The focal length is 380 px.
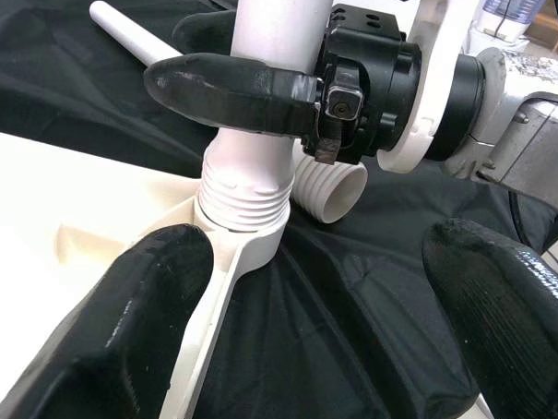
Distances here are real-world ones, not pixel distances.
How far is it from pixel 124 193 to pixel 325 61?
0.453ft

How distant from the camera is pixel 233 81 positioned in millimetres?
124

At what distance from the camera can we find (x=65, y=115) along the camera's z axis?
0.946ft

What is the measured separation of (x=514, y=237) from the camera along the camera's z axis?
0.30 meters

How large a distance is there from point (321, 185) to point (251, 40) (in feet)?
0.37

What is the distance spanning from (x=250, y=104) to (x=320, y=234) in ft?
0.44

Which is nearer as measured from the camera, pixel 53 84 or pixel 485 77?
pixel 485 77

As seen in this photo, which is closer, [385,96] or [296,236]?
[385,96]

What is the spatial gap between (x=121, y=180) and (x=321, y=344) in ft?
0.47

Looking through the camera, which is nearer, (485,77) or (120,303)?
(120,303)

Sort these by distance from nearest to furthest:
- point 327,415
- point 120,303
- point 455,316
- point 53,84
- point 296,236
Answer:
point 120,303, point 455,316, point 327,415, point 296,236, point 53,84

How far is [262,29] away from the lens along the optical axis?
0.14 m

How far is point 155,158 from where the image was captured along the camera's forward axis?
0.883ft

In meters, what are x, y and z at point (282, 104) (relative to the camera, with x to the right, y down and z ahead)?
(0.001, -0.035, 0.127)

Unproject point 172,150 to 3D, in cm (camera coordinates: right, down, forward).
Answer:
(-7.9, -4.3, 27.9)

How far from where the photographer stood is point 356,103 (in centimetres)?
12.6

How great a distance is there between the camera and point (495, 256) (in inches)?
2.78

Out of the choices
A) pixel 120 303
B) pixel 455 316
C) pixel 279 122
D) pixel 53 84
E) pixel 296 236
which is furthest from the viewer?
pixel 53 84

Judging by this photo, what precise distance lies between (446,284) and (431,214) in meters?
0.22

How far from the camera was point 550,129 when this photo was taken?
0.14 m

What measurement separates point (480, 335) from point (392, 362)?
0.442 ft

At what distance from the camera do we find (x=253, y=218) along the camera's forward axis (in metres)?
0.19

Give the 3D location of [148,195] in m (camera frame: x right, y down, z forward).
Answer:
(-0.074, -0.008, 0.215)
